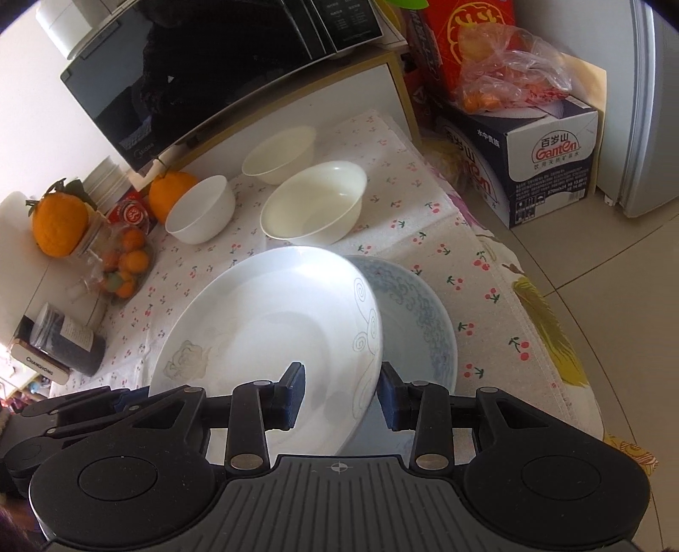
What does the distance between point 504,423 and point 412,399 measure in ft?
0.107

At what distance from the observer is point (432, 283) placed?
0.238 metres

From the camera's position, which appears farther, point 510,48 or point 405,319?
point 510,48

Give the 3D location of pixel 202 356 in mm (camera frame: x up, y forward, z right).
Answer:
(-42, 195, -93)

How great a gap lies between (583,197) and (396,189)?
1.836 feet

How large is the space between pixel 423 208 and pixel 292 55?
29.6 centimetres

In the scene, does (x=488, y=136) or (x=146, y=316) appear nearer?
(x=146, y=316)

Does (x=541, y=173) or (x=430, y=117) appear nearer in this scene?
(x=541, y=173)

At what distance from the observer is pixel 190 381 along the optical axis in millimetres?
185

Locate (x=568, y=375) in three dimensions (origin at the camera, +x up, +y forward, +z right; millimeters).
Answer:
(-53, 162, 149)

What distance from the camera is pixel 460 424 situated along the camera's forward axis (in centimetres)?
8.4

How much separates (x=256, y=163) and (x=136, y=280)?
254 mm

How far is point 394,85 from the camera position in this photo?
44.5cm

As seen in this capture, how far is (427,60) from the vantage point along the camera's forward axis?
0.540 metres

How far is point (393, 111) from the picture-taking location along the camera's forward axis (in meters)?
0.479

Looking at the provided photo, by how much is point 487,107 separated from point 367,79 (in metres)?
0.219

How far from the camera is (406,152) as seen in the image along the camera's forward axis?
344 millimetres

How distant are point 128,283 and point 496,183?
26.51 inches

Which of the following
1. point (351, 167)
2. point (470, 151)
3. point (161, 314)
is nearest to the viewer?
point (351, 167)

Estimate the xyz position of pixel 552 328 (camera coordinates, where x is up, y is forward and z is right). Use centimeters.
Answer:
(-2.6, 19.1, 15.4)

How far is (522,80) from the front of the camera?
39.1 centimetres

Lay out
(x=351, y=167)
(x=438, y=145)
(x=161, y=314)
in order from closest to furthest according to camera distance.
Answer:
1. (x=351, y=167)
2. (x=161, y=314)
3. (x=438, y=145)

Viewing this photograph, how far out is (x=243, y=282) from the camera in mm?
202
